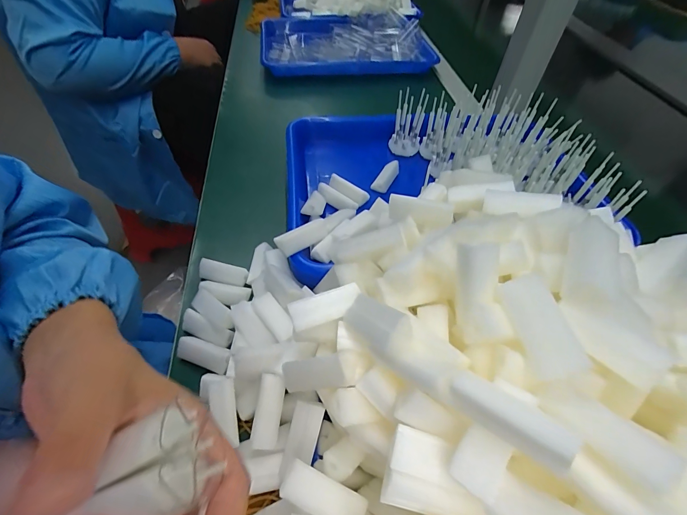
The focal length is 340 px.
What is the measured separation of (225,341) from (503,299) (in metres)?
0.22

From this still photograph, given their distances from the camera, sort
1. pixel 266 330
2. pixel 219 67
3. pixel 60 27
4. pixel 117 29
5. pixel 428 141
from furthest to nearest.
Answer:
pixel 219 67, pixel 117 29, pixel 60 27, pixel 428 141, pixel 266 330

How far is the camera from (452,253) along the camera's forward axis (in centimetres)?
17.9

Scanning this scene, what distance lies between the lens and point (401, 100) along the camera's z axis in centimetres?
41.3

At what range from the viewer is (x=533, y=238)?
0.19m

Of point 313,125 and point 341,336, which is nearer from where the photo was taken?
point 341,336

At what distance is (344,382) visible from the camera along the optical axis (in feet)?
0.59

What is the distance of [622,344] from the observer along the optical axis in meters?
0.15

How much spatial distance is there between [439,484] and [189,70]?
3.129ft

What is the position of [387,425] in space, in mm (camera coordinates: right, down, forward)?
(23, 89, 181)

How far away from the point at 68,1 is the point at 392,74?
1.948 ft

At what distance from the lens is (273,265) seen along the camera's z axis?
298 millimetres

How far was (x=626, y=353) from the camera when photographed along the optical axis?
0.479ft

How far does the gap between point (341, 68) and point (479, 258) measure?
0.60 metres

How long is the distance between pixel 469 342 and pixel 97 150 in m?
1.04

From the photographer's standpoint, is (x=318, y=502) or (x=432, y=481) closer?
(x=432, y=481)

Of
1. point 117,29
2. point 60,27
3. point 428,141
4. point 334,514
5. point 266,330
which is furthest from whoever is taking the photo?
point 117,29

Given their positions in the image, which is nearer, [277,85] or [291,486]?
[291,486]

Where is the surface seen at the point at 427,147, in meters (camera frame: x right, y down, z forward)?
(0.106, -0.140, 0.436)

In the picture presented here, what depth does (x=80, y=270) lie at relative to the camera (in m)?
0.23

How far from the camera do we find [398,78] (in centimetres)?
63.4

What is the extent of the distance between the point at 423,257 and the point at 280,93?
53.3cm

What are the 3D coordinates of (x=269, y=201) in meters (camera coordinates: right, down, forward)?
(-0.163, -0.124, 0.759)
